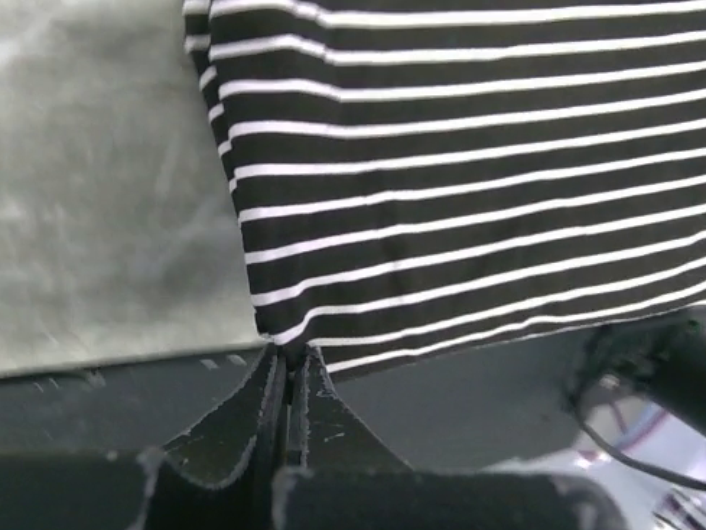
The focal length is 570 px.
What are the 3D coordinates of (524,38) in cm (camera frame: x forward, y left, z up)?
(20.2, -5.9, 7.8)

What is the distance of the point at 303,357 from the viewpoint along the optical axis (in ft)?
0.432

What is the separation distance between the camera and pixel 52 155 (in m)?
0.149

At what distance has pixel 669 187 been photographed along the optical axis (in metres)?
0.251

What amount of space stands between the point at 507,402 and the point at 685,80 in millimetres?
198

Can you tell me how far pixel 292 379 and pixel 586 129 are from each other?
169 millimetres

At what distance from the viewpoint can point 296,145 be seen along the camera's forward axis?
17.4 cm

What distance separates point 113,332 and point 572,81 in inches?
7.38

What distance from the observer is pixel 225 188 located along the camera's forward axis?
182 millimetres

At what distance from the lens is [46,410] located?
0.587 feet

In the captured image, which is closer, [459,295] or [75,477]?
[75,477]

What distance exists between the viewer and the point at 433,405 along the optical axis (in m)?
0.306

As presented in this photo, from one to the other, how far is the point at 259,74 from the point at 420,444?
23.1 centimetres

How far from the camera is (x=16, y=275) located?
15.6cm

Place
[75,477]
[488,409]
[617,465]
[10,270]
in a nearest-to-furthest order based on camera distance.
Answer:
[75,477], [10,270], [488,409], [617,465]

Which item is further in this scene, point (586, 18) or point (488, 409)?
point (488, 409)

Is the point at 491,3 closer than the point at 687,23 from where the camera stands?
Yes

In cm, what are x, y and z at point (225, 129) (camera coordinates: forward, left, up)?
(16.6, 3.7, 4.0)

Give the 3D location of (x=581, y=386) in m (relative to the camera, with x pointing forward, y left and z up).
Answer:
(0.384, -0.153, -0.082)

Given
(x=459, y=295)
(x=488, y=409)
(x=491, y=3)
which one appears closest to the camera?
(x=491, y=3)

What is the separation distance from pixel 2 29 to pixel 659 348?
0.425 m

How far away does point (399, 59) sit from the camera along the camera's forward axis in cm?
18.4

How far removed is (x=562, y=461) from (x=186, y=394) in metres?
0.343
